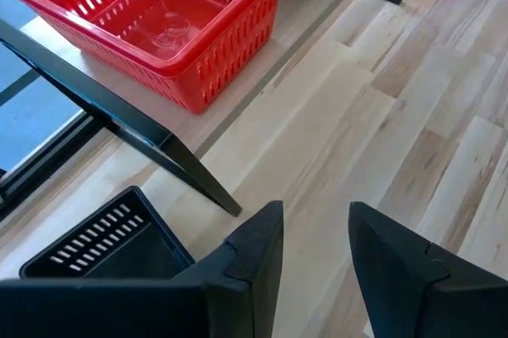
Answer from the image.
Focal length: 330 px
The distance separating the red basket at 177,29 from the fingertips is 21.2cm.
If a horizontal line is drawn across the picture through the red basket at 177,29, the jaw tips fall below it.
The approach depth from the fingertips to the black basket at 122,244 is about 17.9cm.
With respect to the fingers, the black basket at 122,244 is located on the left.
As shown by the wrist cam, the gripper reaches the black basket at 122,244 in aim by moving down.
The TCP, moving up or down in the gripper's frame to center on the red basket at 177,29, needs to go 6.6cm up.
